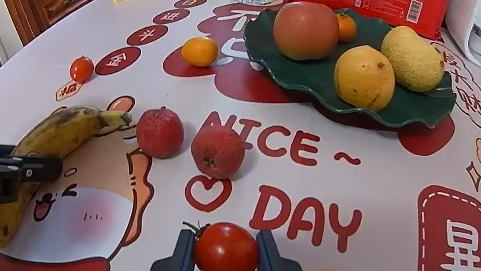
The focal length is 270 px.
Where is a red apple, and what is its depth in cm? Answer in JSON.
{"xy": [159, 129], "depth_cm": 17.5}
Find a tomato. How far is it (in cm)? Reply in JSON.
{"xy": [225, 250], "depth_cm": 10.5}
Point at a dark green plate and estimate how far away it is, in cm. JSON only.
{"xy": [313, 77], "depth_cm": 23.4}
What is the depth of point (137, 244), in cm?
15.3
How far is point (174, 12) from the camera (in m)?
0.369
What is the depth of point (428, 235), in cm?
14.2
